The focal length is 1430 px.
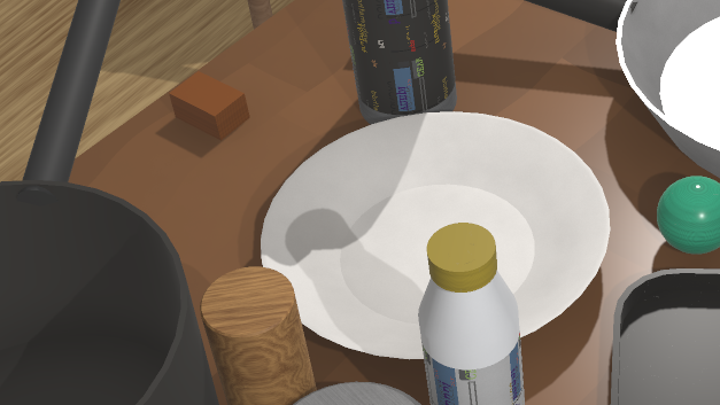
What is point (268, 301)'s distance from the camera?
2.236 ft

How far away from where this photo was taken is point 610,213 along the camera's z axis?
813 mm

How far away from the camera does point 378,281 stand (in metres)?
0.79

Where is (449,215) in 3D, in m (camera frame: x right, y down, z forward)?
(0.052, 0.007, 0.823)

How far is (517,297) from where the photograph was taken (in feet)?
2.52

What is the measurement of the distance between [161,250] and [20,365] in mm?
143

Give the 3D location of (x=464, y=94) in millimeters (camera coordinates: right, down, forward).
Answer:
(67, -69, 906)

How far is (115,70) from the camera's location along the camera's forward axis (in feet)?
6.67

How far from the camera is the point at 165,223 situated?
85.3 cm

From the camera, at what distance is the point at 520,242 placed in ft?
2.62

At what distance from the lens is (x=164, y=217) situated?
85.7 cm

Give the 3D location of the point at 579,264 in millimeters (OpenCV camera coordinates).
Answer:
(118, 33, 761)

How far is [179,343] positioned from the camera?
627mm
